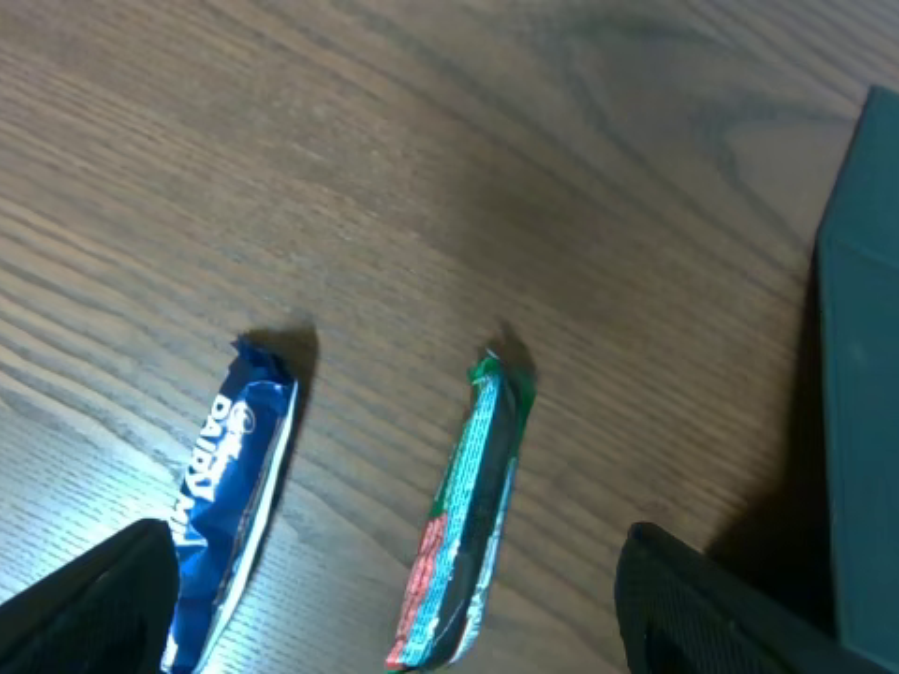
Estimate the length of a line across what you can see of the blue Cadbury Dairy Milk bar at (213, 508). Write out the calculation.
Physical size ≈ 3.7 cm
Opposite edges: (178, 497), (264, 524)
Size in pixels = sqrt((264 - 178)^2 + (524 - 497)^2) = 90 px
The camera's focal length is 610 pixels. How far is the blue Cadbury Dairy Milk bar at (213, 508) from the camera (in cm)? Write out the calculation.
Distance from the camera = focal length * physical size / size in pixels = 610 * 3.7 / 90 = 25.1 cm
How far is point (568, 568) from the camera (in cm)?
27.3
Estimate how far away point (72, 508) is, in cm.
26.0
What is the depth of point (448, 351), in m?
0.271
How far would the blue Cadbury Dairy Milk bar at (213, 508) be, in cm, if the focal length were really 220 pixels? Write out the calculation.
Distance from the camera = focal length * physical size / size in pixels = 220 * 3.7 / 90 = 9.0 cm
